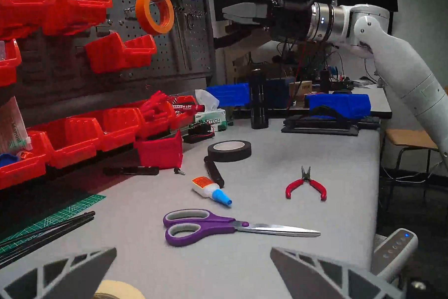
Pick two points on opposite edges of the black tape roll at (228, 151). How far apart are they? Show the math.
True size ≈ 10.6 cm
Edges: (208, 152), (251, 149)
Apparent size = sqrt((251 - 208)^2 + (152 - 149)^2) = 43 px
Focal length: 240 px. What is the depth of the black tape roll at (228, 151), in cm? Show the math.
Distance from the camera = focal length * true size / apparent size = 240 * 10.6 / 43 = 59.2 cm
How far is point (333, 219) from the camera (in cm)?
31.1
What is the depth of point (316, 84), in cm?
121.2
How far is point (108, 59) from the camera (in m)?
0.54
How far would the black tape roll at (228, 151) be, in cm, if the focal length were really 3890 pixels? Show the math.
Distance from the camera = focal length * true size / apparent size = 3890 * 10.6 / 43 = 958.9 cm
